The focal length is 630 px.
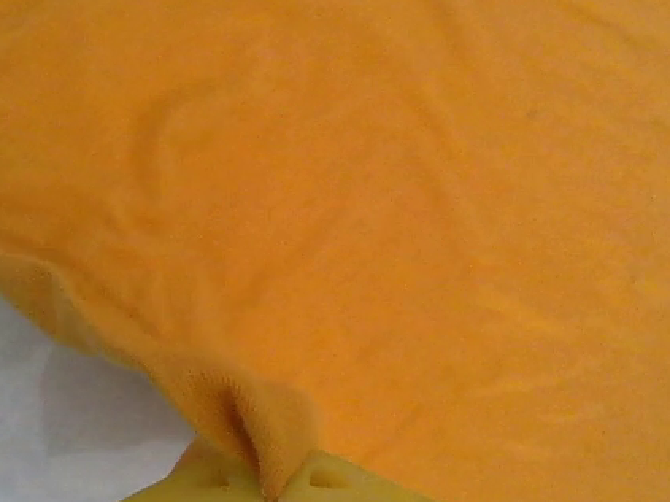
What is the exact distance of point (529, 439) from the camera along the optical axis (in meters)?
0.332

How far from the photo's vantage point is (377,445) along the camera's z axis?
0.944 feet

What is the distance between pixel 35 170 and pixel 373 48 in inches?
5.86

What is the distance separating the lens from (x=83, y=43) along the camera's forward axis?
0.216 metres

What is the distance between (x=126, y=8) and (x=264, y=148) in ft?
0.242

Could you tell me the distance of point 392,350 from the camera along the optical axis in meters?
0.287

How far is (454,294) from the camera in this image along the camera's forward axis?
30.2 centimetres

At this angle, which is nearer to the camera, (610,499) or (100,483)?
(100,483)

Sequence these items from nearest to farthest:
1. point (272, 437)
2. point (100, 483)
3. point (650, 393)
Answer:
point (272, 437)
point (100, 483)
point (650, 393)

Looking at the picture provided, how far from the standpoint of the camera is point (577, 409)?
13.63 inches

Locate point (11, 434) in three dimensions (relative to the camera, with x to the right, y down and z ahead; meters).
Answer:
(-0.118, 0.067, 0.216)

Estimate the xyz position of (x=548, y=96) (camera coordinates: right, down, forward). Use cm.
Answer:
(10.5, -7.7, 31.9)

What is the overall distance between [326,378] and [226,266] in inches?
2.69

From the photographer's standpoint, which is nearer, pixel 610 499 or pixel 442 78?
pixel 442 78

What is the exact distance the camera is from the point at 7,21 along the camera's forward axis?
8.05 inches

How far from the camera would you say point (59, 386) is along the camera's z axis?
8.77 inches

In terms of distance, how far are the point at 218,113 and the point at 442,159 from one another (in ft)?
0.355

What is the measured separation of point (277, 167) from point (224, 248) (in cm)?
4.0

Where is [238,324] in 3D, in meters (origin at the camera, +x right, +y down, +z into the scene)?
(-0.039, 0.030, 0.251)

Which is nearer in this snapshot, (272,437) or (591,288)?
(272,437)

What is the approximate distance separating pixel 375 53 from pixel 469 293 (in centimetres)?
12.0

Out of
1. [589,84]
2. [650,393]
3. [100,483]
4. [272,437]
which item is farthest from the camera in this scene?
[650,393]

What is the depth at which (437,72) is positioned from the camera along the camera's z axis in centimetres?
28.8
